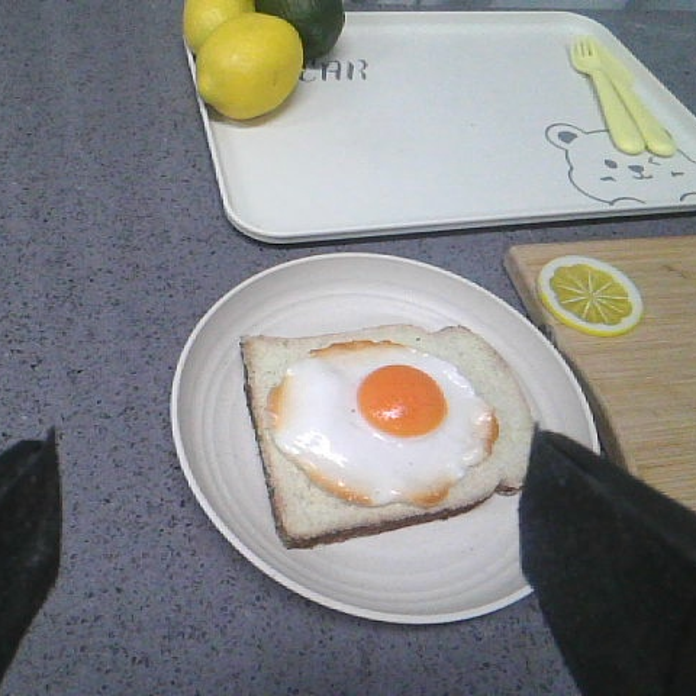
**Question:** Which way should the gripper drift, right or left, to steer clear of the plate at (453, 569)?
**Answer:** left

**Question:** Would swinging the camera right bring the plate at (453, 569) closer to the middle of the image?
**Answer:** yes

